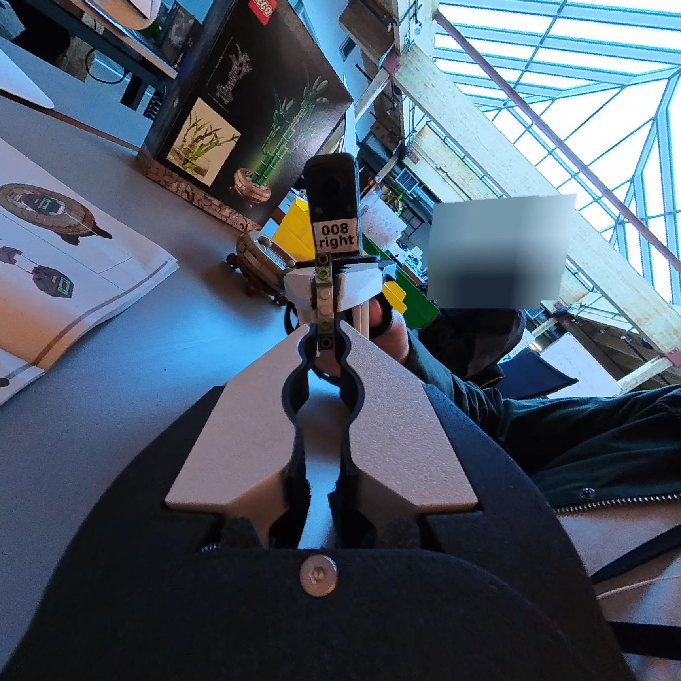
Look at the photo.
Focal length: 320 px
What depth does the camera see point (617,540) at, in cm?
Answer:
24.3 cm
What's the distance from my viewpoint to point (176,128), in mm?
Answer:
403 mm
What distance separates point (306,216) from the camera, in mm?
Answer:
571 mm
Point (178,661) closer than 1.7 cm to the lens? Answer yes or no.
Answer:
no
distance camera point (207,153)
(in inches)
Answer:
17.3 in
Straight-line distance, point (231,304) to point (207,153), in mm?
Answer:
245 mm
